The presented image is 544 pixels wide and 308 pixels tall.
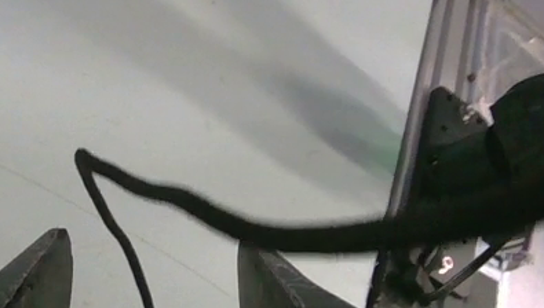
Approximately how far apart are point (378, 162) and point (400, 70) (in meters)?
0.115

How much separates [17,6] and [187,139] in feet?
0.493

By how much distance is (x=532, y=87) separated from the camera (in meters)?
0.458

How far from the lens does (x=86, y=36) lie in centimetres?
40.6

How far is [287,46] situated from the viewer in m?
0.522

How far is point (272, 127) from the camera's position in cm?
47.5

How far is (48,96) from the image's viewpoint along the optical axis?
0.371m

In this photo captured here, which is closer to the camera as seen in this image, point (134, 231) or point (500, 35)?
point (134, 231)

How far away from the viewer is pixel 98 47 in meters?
0.409

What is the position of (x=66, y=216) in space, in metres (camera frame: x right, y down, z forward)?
(-0.126, 0.038, 0.347)

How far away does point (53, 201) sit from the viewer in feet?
1.135

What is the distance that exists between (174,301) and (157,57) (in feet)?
0.594

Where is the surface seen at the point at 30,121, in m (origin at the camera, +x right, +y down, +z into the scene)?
(-0.153, -0.021, 0.357)

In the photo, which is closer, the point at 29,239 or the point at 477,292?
the point at 29,239

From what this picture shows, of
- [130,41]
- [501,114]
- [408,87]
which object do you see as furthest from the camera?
[408,87]

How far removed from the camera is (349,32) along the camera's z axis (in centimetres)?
57.8

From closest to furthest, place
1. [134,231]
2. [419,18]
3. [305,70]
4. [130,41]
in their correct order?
1. [134,231]
2. [130,41]
3. [305,70]
4. [419,18]

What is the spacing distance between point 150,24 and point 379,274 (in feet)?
0.858

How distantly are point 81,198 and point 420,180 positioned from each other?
301 mm

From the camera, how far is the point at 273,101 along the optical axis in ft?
1.601

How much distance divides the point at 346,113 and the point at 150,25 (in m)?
0.187

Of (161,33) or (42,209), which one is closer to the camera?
(42,209)

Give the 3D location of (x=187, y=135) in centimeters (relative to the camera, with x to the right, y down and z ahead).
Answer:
(-6.2, -1.3, 42.4)
